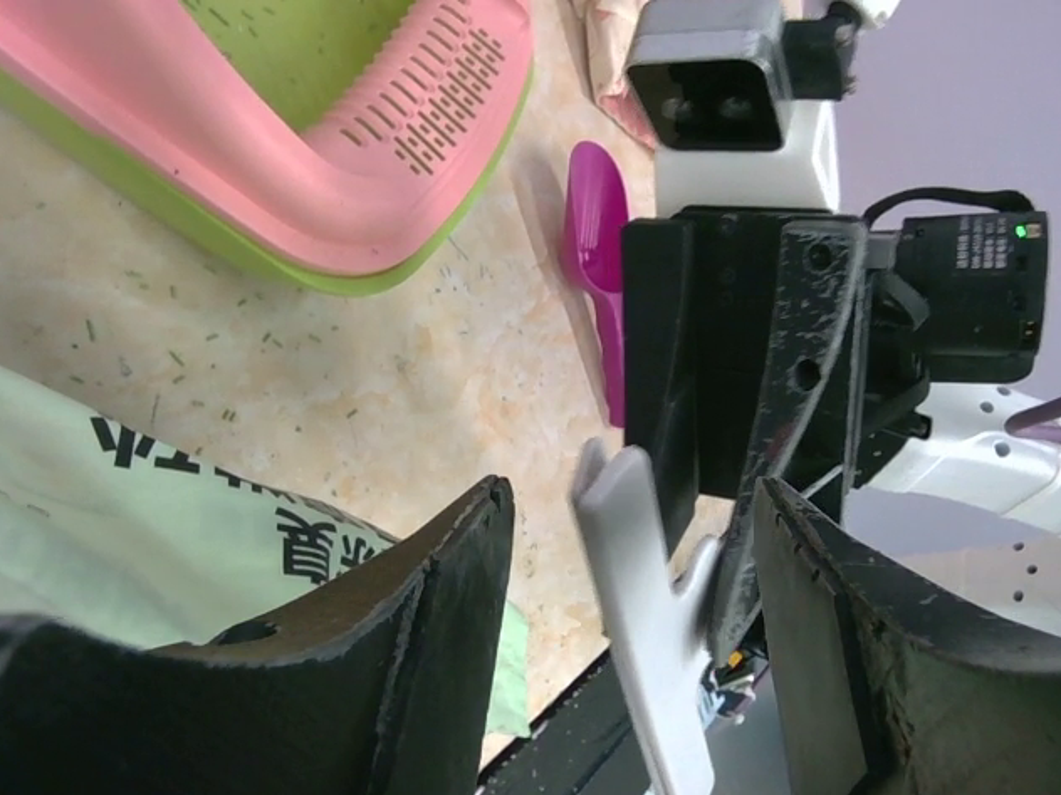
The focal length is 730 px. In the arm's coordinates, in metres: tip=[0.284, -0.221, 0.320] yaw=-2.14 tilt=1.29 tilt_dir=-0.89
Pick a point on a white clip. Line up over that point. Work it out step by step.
White clip: pixel (653, 611)
Going straight down, the gripper lands at: (632, 496)
Gap right in the image ~ 0.020 m
Gap up in the image ~ -0.023 m
Image right, in the arm's axes = (cos(yaw), sin(yaw)) = (cos(-2.14), sin(-2.14)) = (-0.539, -0.842)
Image up, in the arm's axes = (-sin(yaw), cos(yaw)) = (0.842, -0.539)
Move = gap right * image right + gap up * image up = 0.020 * (-0.539, -0.842) + (-0.023) * (0.842, -0.539) = (-0.030, -0.004) m
New position = tip + move = (0.284, -0.221) + (-0.030, -0.004) = (0.254, -0.225) m
Distance to move = sqrt((-0.030)**2 + (-0.004)**2) = 0.030 m
Lined up already (within 0.02 m)? 0.030 >= 0.02, so no
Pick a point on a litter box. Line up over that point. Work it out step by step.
Litter box: pixel (188, 93)
Going straight down, the gripper lands at: (632, 496)
Gap right in the image ~ -0.054 m
Gap up in the image ~ 0.170 m
Image right, in the arm's axes = (cos(yaw), sin(yaw)) = (cos(-2.14), sin(-2.14)) = (-0.539, -0.842)
Image up, in the arm's axes = (-sin(yaw), cos(yaw)) = (0.842, -0.539)
Move = gap right * image right + gap up * image up = -0.054 * (-0.539, -0.842) + 0.170 * (0.842, -0.539) = (0.172, -0.046) m
New position = tip + move = (0.284, -0.221) + (0.172, -0.046) = (0.456, -0.267) m
Distance to move = sqrt(0.172**2 + (-0.046)**2) = 0.178 m
Lined up already (within 0.02 m)? 0.178 >= 0.02, so no
